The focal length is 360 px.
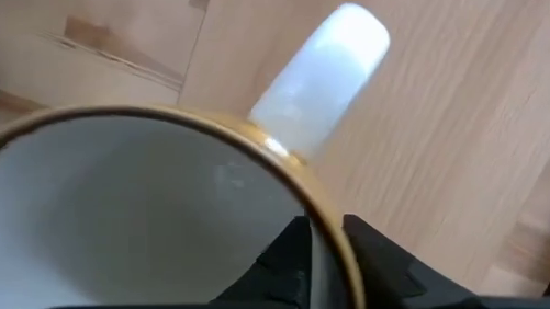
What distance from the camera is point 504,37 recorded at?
0.177 meters

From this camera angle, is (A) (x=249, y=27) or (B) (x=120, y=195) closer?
(B) (x=120, y=195)

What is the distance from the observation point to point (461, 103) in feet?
0.602

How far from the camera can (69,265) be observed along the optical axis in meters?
0.123

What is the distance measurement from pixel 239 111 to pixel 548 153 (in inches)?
6.70

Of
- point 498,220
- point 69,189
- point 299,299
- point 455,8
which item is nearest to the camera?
point 299,299

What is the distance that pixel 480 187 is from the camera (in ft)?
0.630

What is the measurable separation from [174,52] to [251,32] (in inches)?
2.65

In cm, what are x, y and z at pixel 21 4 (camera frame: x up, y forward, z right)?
(8.7, 21.9, -14.8)

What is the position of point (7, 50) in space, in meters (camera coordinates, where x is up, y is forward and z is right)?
(0.062, 0.223, -0.160)

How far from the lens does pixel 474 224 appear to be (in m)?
0.196

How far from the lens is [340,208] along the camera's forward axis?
195mm

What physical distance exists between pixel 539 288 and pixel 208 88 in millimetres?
276

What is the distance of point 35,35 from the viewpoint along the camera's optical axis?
0.222 metres

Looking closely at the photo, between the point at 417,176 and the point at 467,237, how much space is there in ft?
0.160

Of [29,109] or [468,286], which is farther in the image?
[29,109]

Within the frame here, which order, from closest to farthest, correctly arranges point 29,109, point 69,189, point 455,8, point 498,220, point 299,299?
1. point 299,299
2. point 69,189
3. point 455,8
4. point 498,220
5. point 29,109

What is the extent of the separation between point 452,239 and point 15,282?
8.00 inches

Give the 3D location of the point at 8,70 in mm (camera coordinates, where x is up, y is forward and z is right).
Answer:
(51, 225, -161)

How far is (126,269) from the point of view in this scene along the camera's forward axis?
12.8 centimetres

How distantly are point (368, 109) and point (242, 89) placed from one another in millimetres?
66

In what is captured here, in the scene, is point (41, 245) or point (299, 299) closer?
point (299, 299)

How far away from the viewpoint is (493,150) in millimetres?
188
